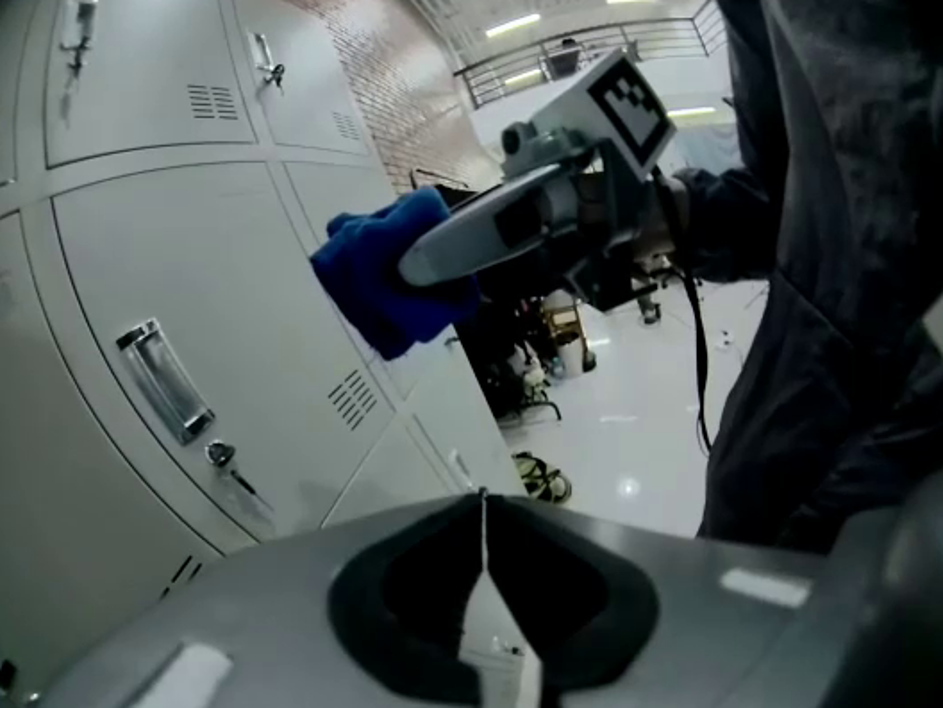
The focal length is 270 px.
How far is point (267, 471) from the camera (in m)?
0.208
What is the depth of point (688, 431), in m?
1.025
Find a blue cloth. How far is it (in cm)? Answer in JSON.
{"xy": [392, 313], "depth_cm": 12.6}
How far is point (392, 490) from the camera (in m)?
0.357
